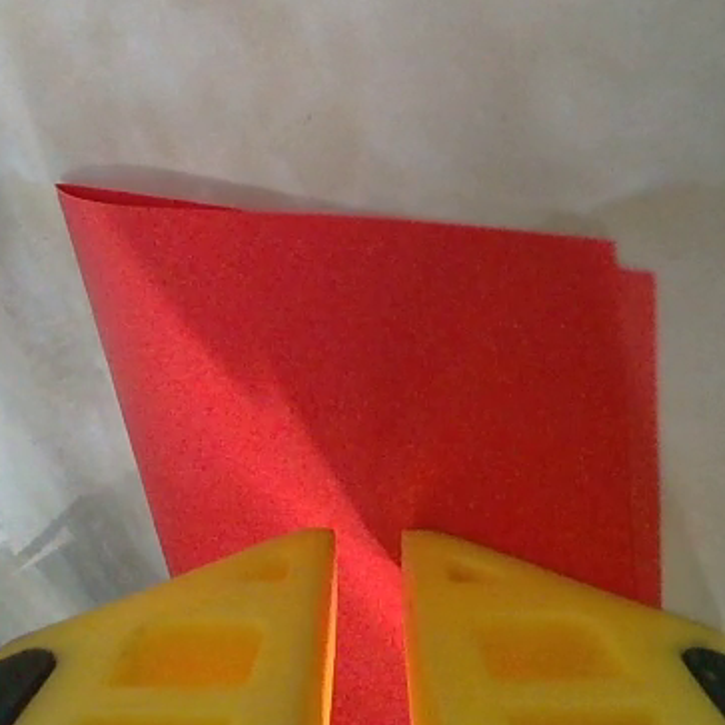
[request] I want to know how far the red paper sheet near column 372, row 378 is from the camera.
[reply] ~0.08 metres
